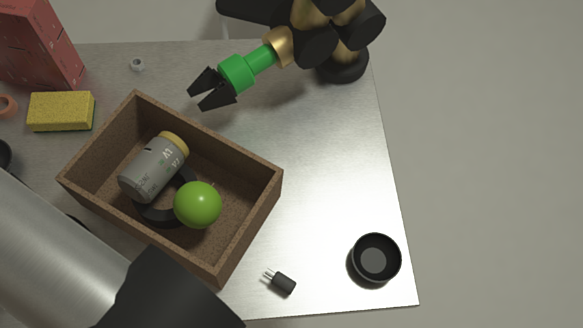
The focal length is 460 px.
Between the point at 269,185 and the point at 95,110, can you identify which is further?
the point at 95,110

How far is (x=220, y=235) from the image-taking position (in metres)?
0.811

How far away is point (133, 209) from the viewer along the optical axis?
0.821 metres

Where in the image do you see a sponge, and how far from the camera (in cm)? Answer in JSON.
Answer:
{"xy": [60, 111], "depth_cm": 85.7}

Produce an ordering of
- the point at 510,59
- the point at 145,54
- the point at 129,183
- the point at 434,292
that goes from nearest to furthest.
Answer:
1. the point at 129,183
2. the point at 145,54
3. the point at 434,292
4. the point at 510,59

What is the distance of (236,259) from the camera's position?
2.477 feet

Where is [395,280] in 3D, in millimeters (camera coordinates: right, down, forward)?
(184, 204, 801)

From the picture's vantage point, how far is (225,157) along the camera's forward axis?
81.0cm

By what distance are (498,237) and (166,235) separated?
57.09 inches

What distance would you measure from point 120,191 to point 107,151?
0.080 metres

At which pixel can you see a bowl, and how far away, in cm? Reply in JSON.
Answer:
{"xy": [377, 257], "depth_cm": 81.2}

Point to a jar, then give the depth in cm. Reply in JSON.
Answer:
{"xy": [153, 167], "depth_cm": 73.1}

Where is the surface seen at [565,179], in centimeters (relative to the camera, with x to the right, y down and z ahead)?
(116.4, 6.8, 193.6)

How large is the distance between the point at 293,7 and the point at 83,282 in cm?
59.0

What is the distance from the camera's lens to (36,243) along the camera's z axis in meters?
0.322

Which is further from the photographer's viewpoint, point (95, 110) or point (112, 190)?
point (95, 110)

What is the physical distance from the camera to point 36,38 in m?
0.769

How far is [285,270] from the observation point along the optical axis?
2.610ft

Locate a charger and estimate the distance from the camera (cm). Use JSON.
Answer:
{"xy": [282, 281], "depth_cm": 75.6}

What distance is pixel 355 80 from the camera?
0.970 meters

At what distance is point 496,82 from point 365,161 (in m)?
1.526
